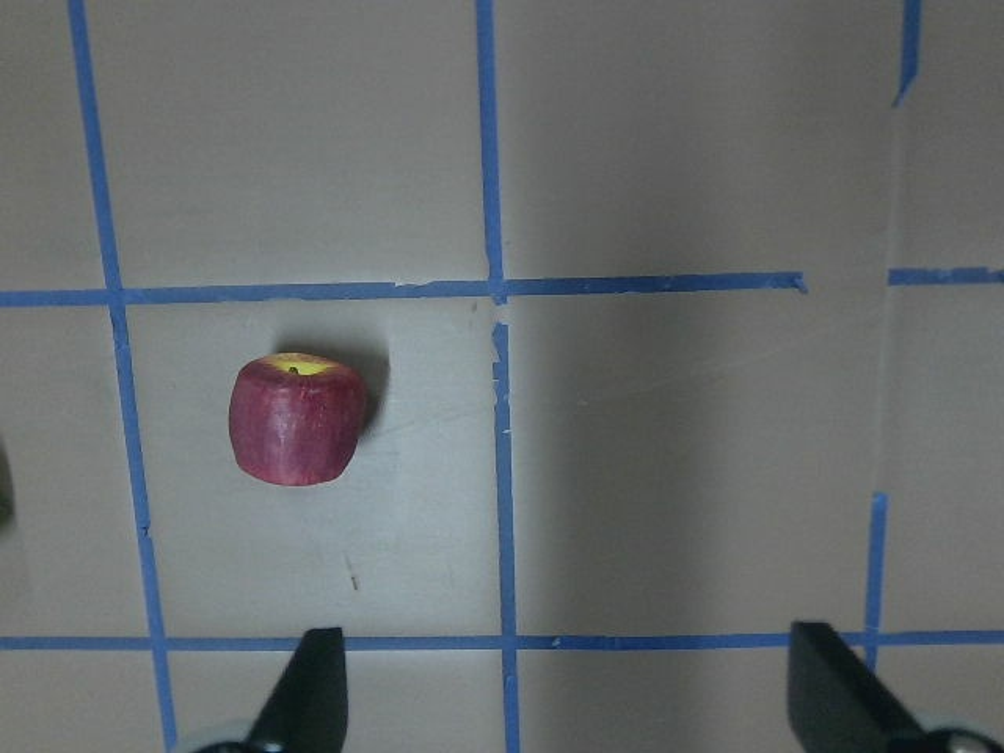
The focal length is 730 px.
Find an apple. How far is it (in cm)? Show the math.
Location: (298, 403)
Edge pixels: (229, 406), (358, 432)
Span in pixels = sqrt((358 - 229)^2 + (432 - 406)^2) = 132 px
True span: about 7.2 cm
Depth = focal length * true span / span in pixels = 730 * 7.2 / 132 = 39.8 cm
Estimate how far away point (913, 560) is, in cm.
47.3
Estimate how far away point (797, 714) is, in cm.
14.0
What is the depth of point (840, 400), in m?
0.454
